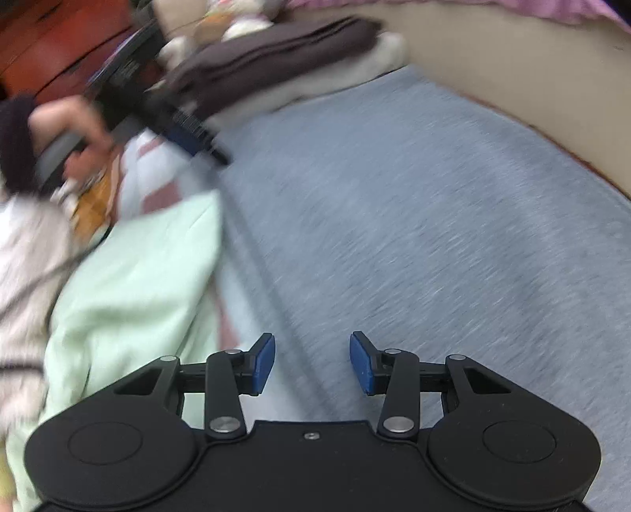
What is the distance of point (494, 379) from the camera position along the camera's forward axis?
68mm

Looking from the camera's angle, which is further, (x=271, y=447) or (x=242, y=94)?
(x=242, y=94)

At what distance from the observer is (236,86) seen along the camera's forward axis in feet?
1.046

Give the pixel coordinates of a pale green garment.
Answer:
(130, 283)

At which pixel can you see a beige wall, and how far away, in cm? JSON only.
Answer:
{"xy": [512, 67], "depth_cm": 21.9}

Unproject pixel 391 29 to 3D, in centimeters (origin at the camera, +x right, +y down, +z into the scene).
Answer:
(12.3, -36.6, 32.3)

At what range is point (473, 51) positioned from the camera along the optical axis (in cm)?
24.7

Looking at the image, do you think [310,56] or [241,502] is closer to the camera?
[241,502]

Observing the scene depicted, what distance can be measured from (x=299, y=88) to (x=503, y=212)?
1.052 feet

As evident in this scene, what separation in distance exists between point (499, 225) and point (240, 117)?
1.140 feet

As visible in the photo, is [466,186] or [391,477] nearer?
[391,477]

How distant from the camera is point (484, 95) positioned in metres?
0.285

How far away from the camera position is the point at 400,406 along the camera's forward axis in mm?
61

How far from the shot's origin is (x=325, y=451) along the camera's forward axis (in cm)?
4.7

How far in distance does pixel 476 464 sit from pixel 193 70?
1.373ft

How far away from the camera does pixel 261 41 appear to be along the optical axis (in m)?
0.313

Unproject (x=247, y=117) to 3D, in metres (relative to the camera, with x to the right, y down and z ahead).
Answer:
(-0.092, -0.205, 0.360)

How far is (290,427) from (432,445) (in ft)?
0.099

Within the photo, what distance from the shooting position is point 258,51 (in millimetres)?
313
